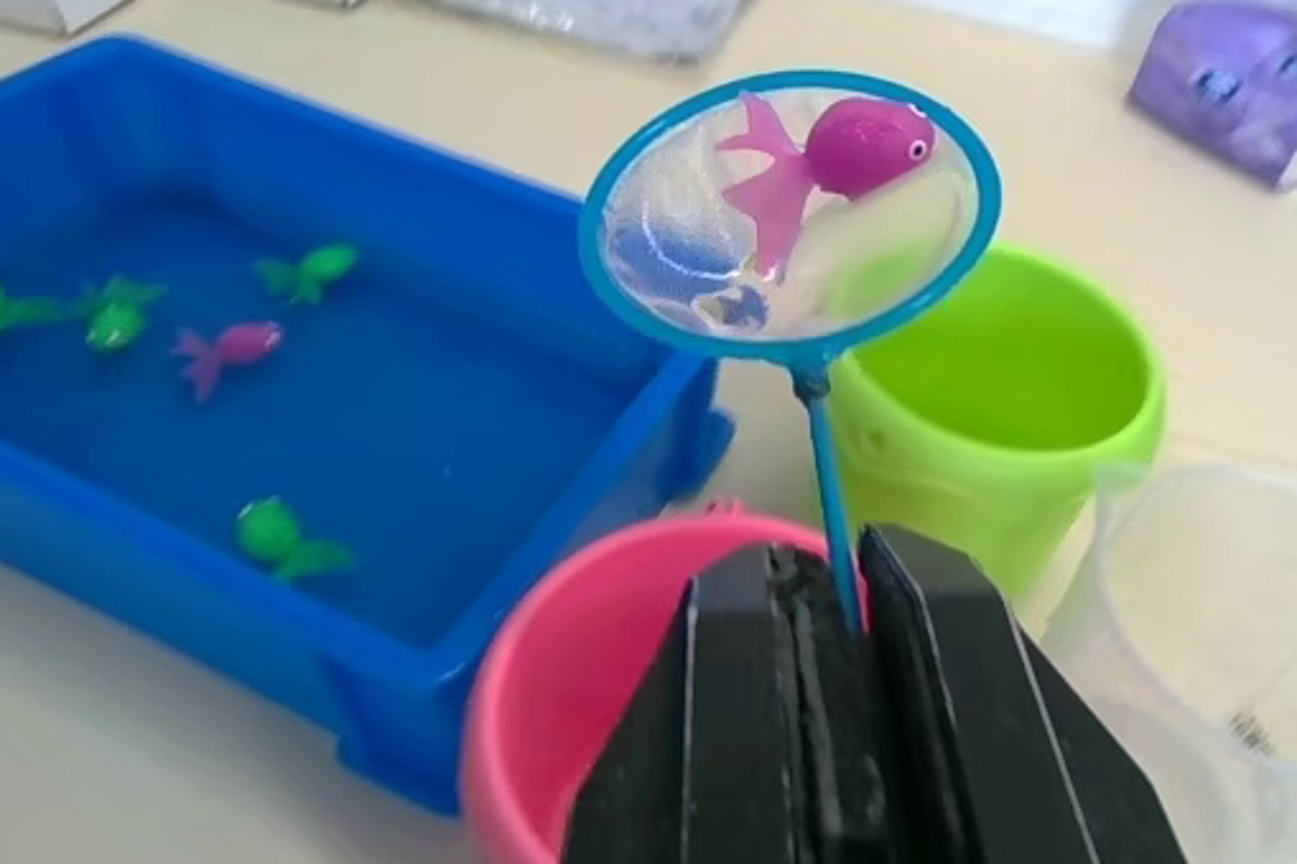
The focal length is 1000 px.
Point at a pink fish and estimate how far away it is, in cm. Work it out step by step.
Position in the image: (245, 345)
Edges: (181, 373), (254, 322)
Apparent span = √((254 - 181)² + (373 - 322)²) = 89 px
Actual span ≈ 3.1 cm
Depth = focal length · actual span / apparent span = 1000 · 3.1 / 89 = 34.8 cm
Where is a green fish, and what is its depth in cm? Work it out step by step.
Position in the image: (289, 281)
Edges: (267, 286), (349, 268)
Apparent span = √((349 - 267)² + (286 - 268)²) = 84 px
Actual span ≈ 3.2 cm
Depth = focal length · actual span / apparent span = 1000 · 3.2 / 84 = 38.1 cm
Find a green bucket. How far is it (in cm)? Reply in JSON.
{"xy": [979, 475], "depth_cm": 26.3}
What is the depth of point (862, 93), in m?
0.18
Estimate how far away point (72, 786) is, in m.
0.26
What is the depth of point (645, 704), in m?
0.07
